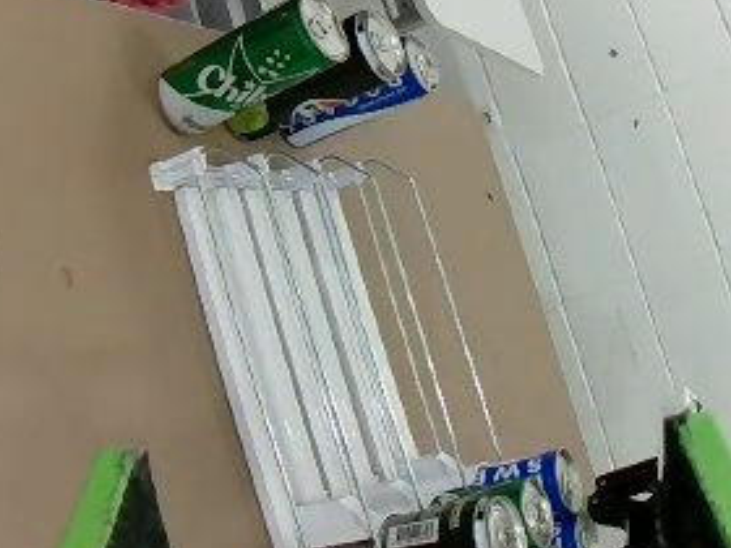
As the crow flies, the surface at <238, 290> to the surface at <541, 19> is 1692 mm.
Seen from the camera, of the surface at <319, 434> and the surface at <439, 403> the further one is the surface at <439, 403>.
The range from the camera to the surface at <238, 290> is 639 mm.
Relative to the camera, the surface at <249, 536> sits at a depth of 582 mm.
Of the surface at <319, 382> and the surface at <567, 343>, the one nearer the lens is the surface at <319, 382>.
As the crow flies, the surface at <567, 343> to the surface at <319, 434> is 1564 mm.
